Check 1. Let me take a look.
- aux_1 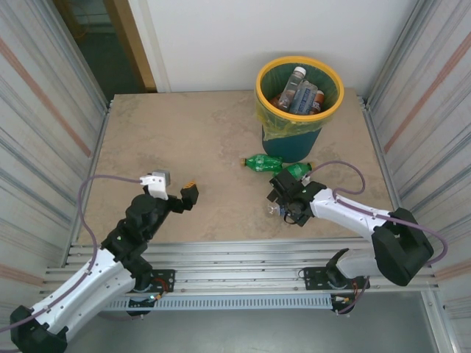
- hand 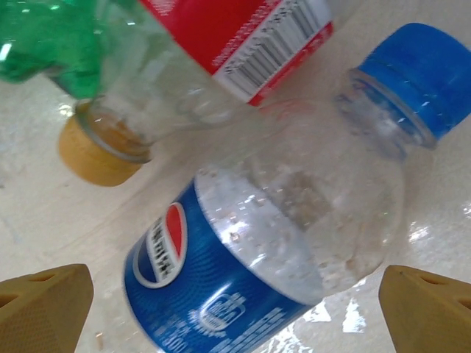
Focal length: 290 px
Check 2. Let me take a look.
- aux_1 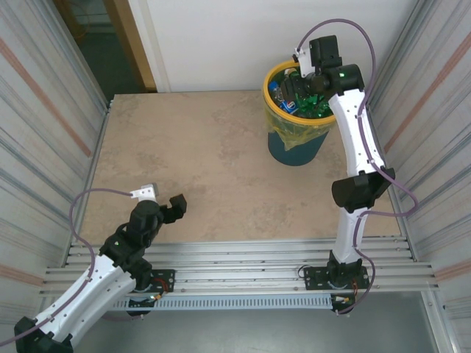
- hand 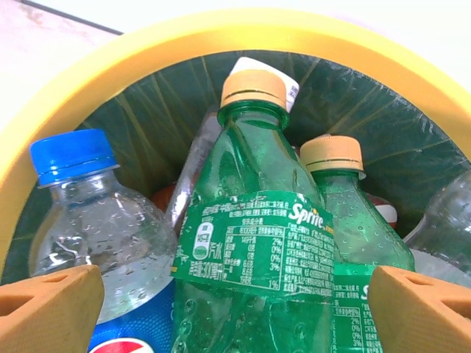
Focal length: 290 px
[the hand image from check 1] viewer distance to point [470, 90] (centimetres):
6.8
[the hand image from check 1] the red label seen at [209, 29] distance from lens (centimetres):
6.0
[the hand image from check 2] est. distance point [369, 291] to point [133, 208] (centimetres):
9.3
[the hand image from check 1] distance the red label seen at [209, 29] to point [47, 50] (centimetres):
6.7
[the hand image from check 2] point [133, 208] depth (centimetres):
12.1
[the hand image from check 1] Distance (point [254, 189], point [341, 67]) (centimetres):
6.5
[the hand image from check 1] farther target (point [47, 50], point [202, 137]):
point [202, 137]
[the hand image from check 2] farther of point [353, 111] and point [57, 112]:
point [353, 111]
